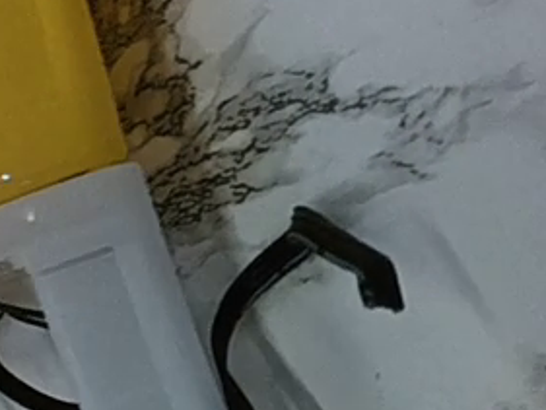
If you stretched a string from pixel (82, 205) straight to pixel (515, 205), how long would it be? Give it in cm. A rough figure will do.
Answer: 8 cm
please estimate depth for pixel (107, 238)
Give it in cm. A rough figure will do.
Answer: 13 cm
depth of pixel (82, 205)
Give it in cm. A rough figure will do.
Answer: 13 cm
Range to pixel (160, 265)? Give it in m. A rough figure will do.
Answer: 0.13 m
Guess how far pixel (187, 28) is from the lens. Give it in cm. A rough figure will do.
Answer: 15 cm
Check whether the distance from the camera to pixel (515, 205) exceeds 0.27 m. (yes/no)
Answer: no
